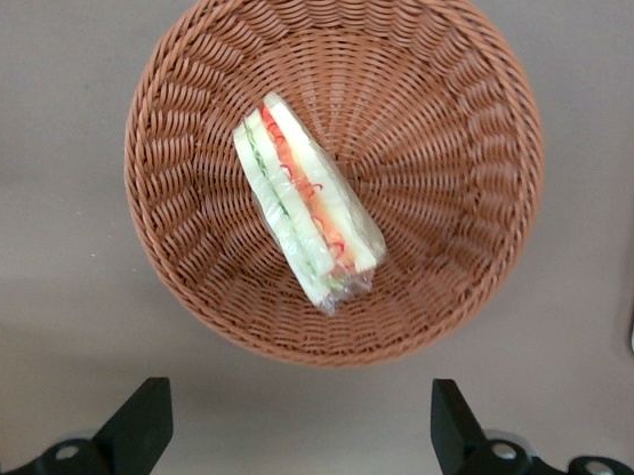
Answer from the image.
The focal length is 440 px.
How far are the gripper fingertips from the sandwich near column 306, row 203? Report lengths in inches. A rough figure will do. 5 in
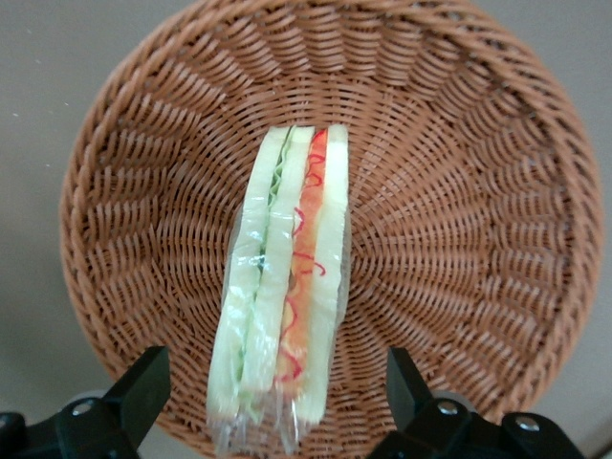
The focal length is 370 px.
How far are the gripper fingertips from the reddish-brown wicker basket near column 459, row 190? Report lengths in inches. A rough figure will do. 6 in
